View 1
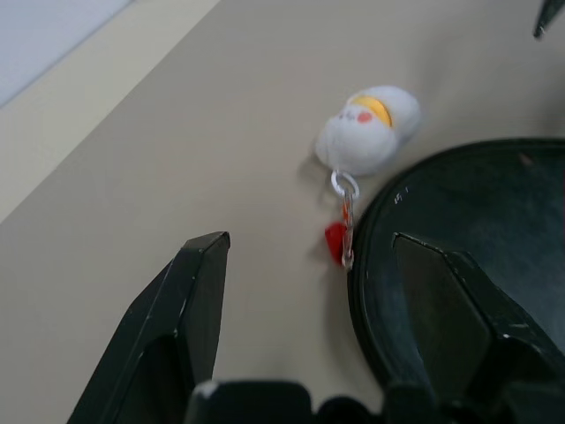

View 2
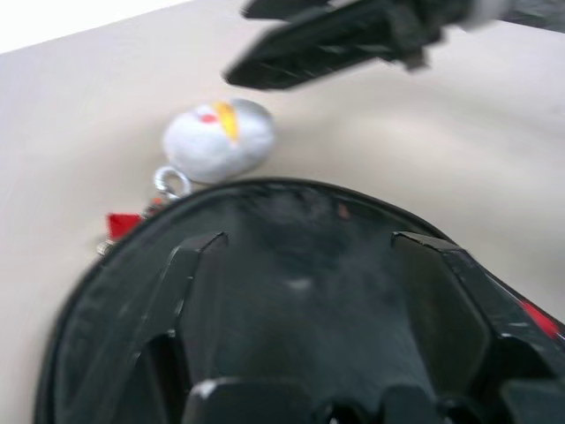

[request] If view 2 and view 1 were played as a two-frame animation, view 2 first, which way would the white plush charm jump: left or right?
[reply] right
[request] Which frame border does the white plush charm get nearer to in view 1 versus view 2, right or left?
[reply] right
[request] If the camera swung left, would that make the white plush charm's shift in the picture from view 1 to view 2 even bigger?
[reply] no
